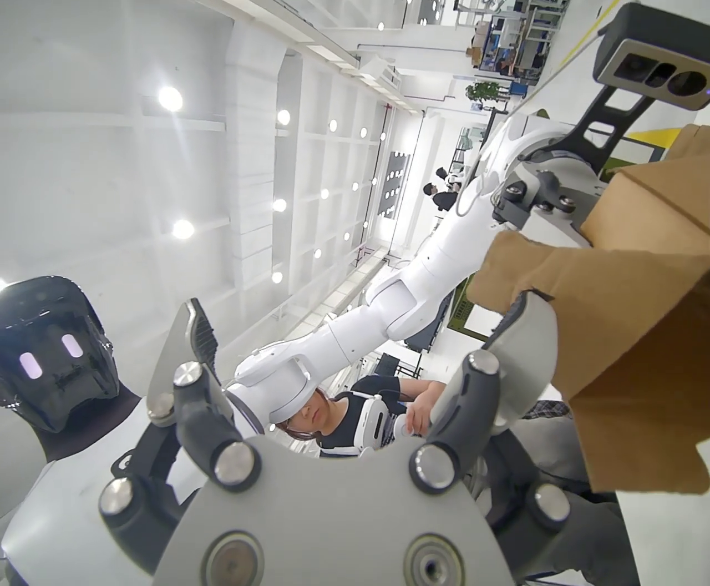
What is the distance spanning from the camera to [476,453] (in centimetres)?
6.3

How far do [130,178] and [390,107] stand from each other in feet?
20.720

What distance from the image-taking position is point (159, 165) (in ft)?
12.290

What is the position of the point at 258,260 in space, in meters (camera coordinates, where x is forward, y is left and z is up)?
(5.115, 1.579, 0.394)

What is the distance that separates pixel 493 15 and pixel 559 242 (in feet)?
18.919

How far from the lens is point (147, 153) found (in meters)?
3.611

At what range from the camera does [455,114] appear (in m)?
5.772

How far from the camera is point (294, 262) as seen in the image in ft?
19.682

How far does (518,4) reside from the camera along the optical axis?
335.7 cm

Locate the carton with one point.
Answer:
(626, 332)

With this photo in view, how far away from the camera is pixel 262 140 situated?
4.404m

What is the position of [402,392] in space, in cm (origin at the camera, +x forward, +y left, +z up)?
(82.0, -19.2, -34.7)

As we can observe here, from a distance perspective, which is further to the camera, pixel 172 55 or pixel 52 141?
pixel 172 55

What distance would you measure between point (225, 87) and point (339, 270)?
4.571 meters

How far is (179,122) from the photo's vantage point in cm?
375.8

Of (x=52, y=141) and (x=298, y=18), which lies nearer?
(x=52, y=141)

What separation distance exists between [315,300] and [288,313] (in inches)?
33.90

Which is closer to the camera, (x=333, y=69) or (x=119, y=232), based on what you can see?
(x=119, y=232)
